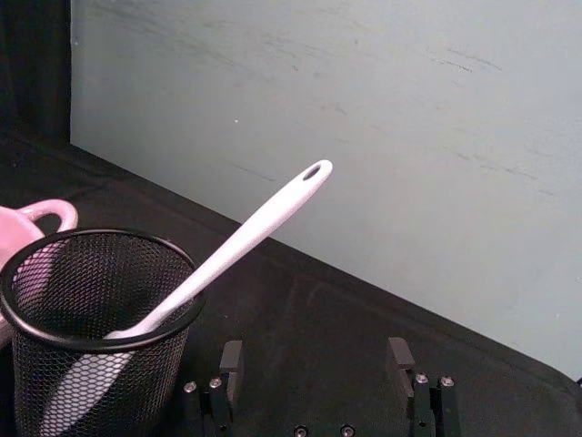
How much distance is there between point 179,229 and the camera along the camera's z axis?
401mm

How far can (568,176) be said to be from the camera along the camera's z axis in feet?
1.920

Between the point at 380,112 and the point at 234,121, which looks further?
the point at 234,121

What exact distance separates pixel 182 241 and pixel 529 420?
37.2 centimetres

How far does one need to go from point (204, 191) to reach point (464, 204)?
0.539 metres

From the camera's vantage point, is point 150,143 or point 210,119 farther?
point 150,143

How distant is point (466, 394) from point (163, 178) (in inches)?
28.84

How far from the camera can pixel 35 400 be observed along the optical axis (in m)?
0.163

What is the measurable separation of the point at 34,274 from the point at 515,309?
0.776m

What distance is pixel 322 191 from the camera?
727 millimetres

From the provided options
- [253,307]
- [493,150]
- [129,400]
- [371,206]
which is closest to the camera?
[129,400]

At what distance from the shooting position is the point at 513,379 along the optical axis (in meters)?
0.358

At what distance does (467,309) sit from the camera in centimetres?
72.2

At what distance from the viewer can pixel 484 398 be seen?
32.4 cm

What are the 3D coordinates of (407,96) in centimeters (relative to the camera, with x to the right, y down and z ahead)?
(20.4, -21.2, 61.9)

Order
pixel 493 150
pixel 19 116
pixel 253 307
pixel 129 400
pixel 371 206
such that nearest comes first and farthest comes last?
pixel 129 400 < pixel 253 307 < pixel 493 150 < pixel 371 206 < pixel 19 116

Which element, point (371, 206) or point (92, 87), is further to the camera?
point (92, 87)

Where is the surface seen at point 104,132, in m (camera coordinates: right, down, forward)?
(-0.440, -0.204, 0.839)

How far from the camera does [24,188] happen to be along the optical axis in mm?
383

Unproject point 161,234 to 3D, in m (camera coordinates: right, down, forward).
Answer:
(-0.139, 0.017, 0.386)

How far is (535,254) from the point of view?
0.642m

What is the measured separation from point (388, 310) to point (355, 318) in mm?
49

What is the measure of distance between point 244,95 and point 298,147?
0.150 metres
